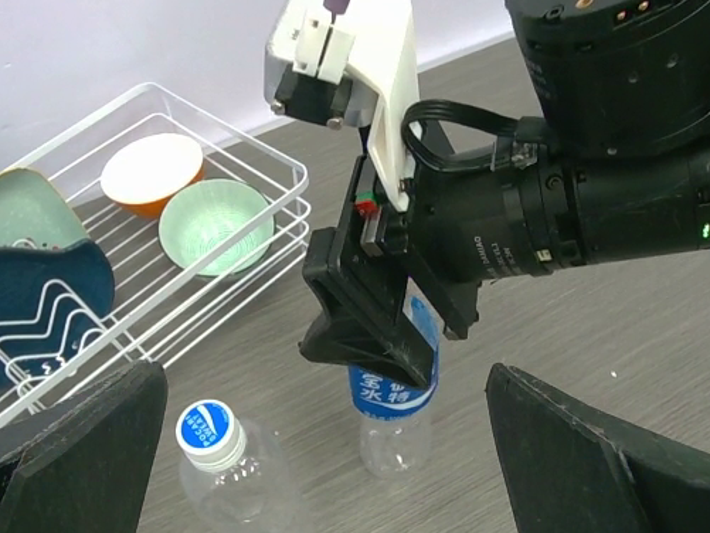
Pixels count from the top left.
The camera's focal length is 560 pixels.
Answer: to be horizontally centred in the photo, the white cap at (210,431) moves right.
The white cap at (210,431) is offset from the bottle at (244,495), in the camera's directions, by 1.1 cm left, 4.2 cm up and 3.1 cm back.
